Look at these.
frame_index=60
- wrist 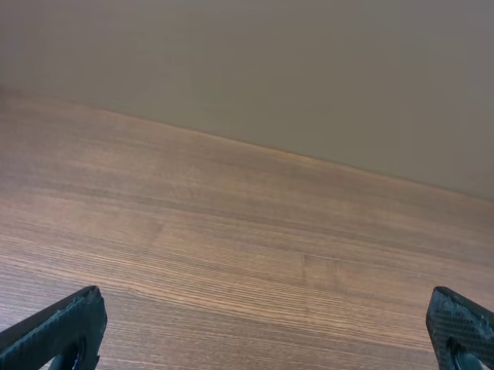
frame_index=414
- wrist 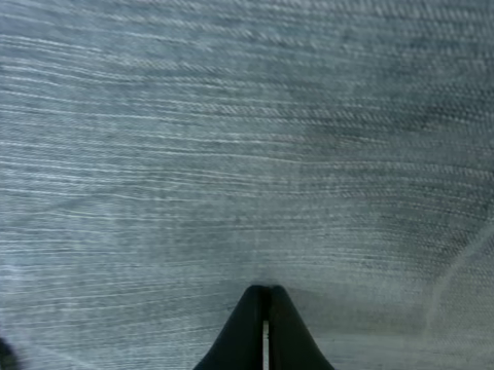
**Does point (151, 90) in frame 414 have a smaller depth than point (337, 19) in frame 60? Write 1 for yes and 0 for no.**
1

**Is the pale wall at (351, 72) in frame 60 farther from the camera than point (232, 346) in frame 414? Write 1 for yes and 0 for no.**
1

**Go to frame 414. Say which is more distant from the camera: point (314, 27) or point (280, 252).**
point (280, 252)

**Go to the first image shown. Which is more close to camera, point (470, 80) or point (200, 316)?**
point (200, 316)

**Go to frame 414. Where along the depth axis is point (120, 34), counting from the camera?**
8.0 cm

